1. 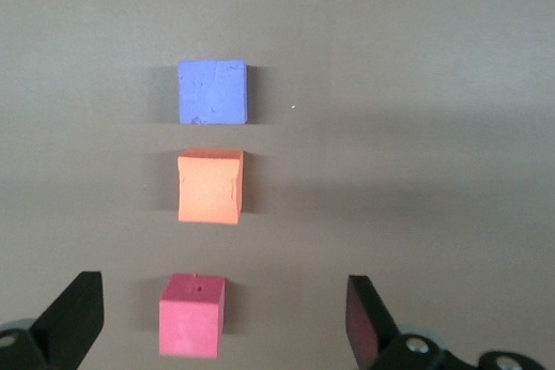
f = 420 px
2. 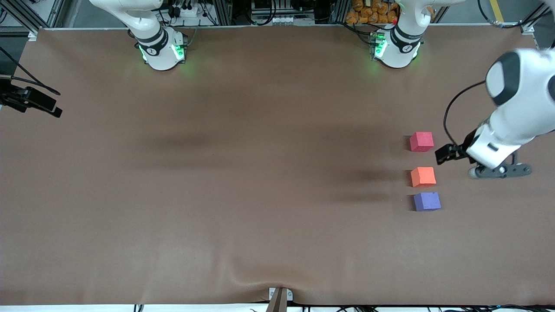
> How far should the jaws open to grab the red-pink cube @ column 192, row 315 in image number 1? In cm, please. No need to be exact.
7 centimetres
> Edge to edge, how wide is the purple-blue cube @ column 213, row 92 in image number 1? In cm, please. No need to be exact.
6 centimetres
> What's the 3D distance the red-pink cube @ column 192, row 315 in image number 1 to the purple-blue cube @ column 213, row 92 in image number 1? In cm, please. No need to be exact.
22 centimetres
